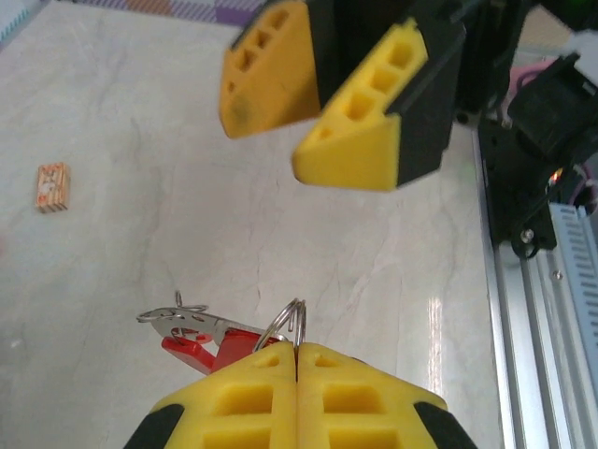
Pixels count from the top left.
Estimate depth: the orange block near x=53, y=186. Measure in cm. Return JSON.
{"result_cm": 41.1}
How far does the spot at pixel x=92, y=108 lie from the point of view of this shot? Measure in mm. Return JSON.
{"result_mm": 499}
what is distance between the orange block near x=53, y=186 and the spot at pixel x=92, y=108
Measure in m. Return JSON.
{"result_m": 0.145}
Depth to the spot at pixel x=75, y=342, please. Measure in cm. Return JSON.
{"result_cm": 34.0}
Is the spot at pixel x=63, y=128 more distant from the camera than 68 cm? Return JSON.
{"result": false}
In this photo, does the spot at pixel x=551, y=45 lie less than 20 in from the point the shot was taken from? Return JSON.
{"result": false}
